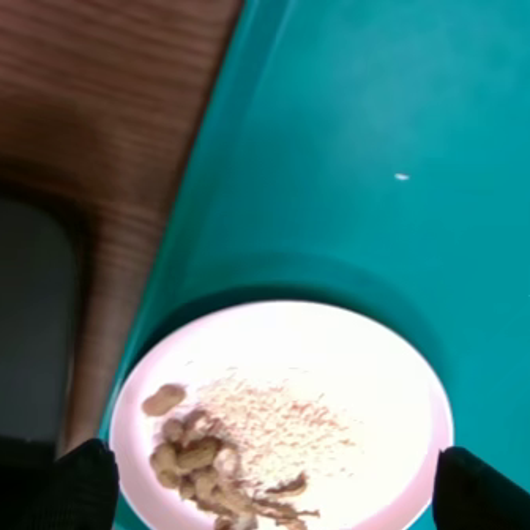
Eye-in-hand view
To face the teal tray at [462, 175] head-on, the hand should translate 88 mm to the right and 12 mm up.
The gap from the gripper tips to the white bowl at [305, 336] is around 171 mm.
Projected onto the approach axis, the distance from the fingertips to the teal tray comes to 170 mm.
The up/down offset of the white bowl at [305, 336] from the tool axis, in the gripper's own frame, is 69 mm down.
